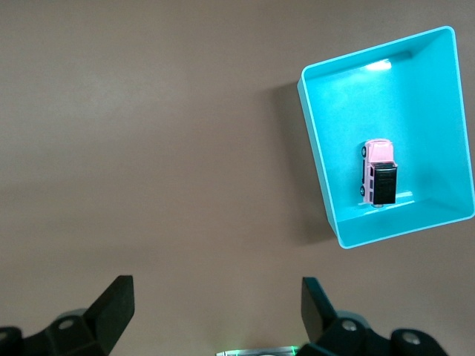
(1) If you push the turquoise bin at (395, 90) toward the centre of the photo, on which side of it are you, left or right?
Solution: right
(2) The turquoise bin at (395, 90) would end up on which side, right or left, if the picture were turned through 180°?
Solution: left
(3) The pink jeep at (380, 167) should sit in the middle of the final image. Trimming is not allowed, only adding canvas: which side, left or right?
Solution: right
